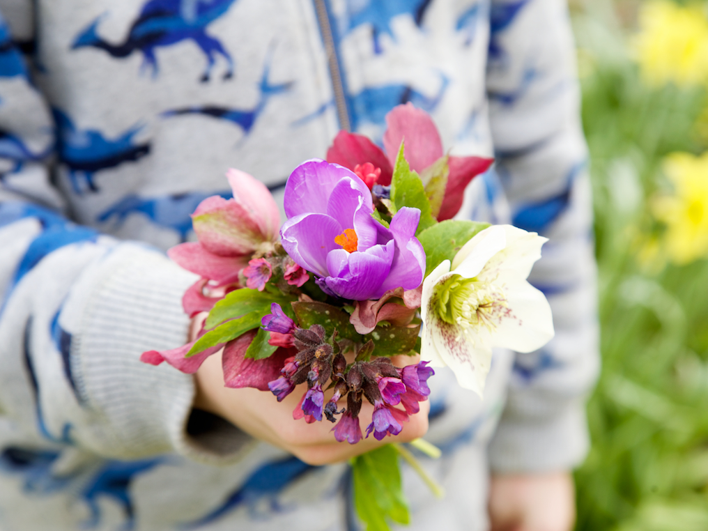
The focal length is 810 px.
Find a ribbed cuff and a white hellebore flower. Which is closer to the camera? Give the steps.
Ribbed cuff: at (136, 383), depth ~ 31.8 cm
White hellebore flower: at (484, 304), depth ~ 25.0 cm
Comparison: 25.0 < 31.8
Closer: white hellebore flower
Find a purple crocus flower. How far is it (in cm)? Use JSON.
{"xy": [348, 233], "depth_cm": 23.8}
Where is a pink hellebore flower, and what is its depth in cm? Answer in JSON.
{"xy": [414, 155], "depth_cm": 26.5}
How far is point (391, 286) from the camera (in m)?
0.234
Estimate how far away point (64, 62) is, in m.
0.354
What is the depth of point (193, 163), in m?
0.373
